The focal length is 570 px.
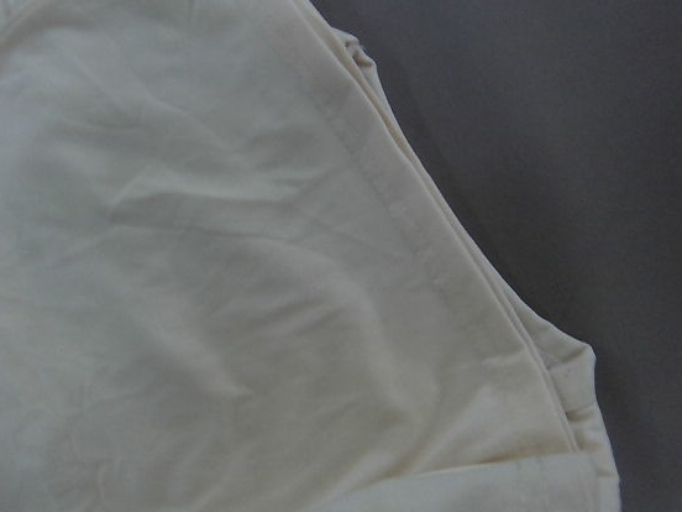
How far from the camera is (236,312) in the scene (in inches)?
10.34

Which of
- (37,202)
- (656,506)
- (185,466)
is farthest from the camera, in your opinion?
(37,202)

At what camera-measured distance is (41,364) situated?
0.282 m

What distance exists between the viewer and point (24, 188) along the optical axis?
0.289 metres

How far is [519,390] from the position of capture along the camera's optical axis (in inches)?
9.33

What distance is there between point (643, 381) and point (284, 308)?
15.3 cm

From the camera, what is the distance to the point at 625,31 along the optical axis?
0.795 ft

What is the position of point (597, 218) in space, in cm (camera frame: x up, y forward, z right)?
(1.6, 24.2, 10.7)

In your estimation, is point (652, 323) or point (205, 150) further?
point (205, 150)

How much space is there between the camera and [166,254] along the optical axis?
26.9 centimetres

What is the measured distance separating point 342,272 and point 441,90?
9.1cm

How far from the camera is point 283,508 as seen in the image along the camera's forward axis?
0.257 metres

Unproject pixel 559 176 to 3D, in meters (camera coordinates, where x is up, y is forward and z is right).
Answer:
(0.034, 0.245, 0.092)

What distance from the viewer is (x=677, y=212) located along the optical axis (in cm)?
23.7

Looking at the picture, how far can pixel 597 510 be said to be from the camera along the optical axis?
0.745 ft

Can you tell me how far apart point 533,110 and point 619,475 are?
0.512 feet

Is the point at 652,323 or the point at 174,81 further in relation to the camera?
the point at 174,81

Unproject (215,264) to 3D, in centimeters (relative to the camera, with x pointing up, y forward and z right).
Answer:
(-0.4, 26.5, -5.9)

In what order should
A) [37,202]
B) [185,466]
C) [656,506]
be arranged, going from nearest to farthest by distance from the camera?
[656,506]
[185,466]
[37,202]

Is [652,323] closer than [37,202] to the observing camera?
Yes

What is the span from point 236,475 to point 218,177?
0.139 metres

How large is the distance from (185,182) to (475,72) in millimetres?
140

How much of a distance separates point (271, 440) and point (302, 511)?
0.111ft
